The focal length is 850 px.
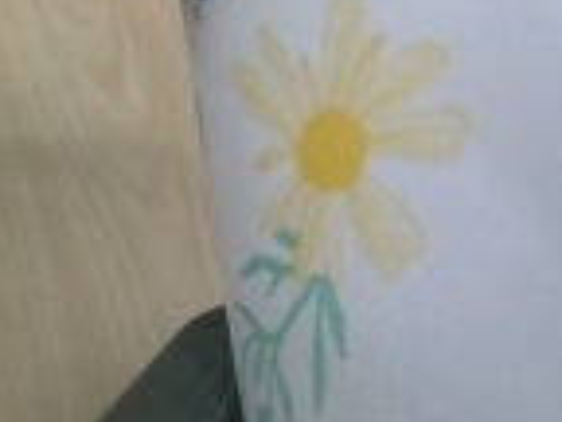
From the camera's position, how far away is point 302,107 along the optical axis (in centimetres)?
6.7

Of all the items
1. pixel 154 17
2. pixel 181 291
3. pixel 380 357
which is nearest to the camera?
pixel 380 357

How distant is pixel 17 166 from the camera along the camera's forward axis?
321 millimetres

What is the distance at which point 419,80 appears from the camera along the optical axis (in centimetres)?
6.2

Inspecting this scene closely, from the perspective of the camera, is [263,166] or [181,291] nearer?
[263,166]

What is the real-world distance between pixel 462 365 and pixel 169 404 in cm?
3.0

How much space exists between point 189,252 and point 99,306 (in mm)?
31

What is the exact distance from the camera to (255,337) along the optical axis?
0.236 feet

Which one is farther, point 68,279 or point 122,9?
point 122,9

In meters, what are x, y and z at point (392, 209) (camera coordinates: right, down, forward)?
(0.008, 0.000, 0.062)

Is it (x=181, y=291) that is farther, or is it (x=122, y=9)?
(x=122, y=9)

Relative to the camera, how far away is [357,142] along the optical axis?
0.210ft

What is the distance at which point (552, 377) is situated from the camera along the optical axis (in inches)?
2.25

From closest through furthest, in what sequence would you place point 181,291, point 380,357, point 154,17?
point 380,357, point 181,291, point 154,17

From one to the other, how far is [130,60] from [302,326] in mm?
309

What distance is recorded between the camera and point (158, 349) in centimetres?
24.5

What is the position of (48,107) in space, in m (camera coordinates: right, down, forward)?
(-0.082, -0.037, 0.347)

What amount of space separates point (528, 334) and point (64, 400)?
0.651 feet

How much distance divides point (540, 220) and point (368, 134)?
0.047 feet

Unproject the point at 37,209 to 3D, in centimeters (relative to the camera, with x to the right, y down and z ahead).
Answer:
(-7.6, 0.1, 30.1)

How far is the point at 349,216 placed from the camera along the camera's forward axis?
0.211ft

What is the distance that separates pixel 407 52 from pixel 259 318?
25 millimetres

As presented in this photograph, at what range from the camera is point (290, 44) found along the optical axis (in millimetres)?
68
